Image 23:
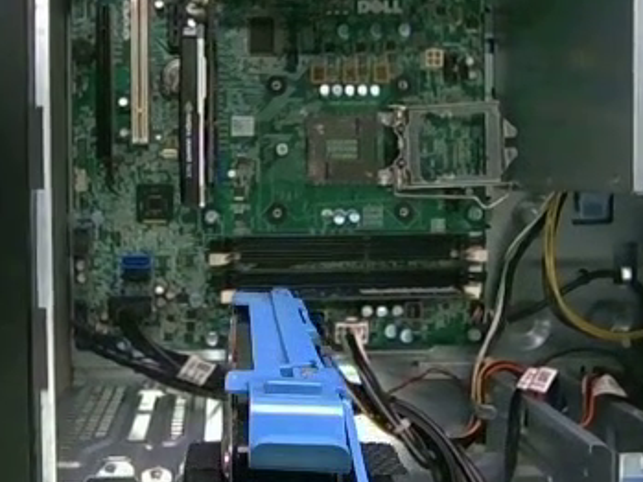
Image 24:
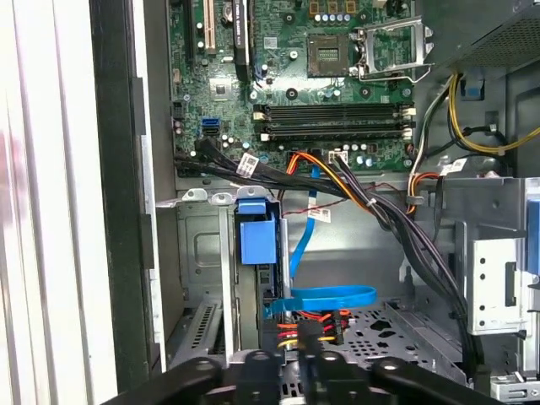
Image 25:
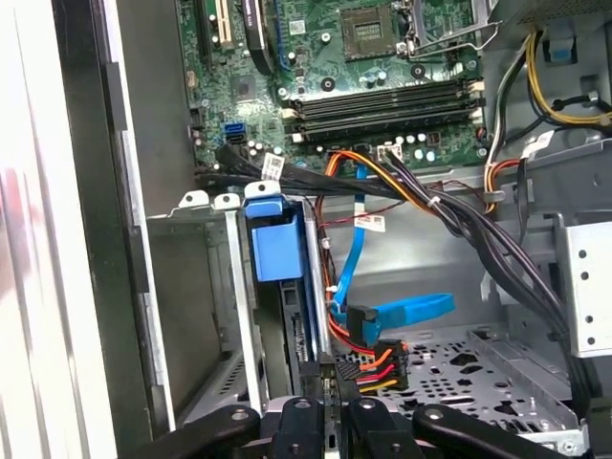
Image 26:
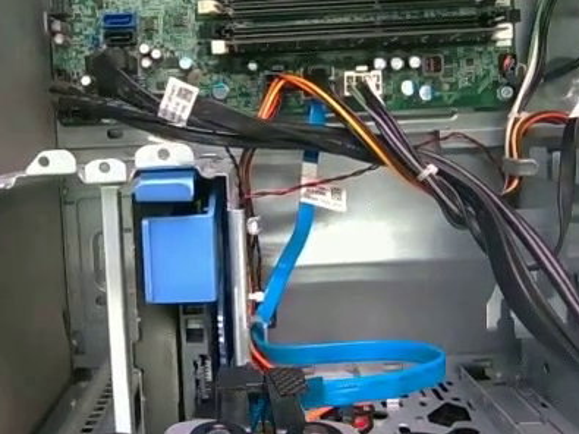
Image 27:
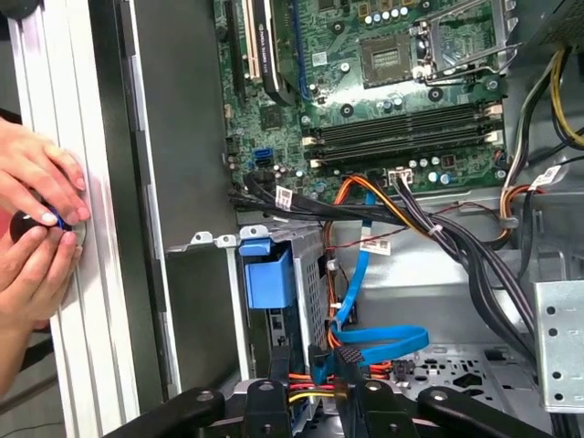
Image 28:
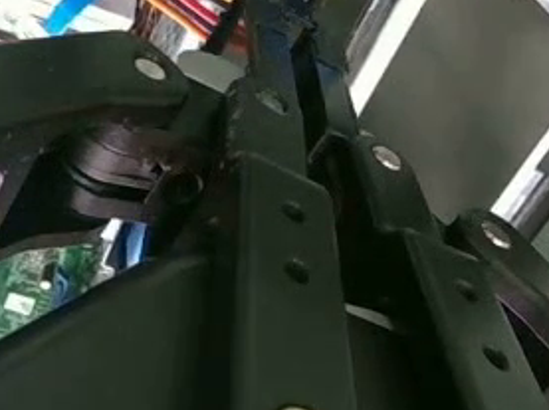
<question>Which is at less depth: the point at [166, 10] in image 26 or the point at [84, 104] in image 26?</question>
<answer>That's the point at [84, 104] in image 26.</answer>
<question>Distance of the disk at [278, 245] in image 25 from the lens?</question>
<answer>It's roughly 184 mm from the lens.</answer>
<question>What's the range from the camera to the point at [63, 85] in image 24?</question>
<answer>It's 349 mm away.</answer>
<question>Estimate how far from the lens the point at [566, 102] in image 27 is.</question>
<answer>Depth: 285 mm.</answer>
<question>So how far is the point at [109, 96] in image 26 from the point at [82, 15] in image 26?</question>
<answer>That's roughly 55 mm.</answer>
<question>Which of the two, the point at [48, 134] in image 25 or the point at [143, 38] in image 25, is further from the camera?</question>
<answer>The point at [48, 134] in image 25, by depth.</answer>
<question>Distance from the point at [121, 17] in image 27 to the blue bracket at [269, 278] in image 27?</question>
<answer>Somewhere around 175 mm.</answer>
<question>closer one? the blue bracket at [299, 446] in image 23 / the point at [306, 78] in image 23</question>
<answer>The blue bracket at [299, 446] in image 23 is closer.</answer>
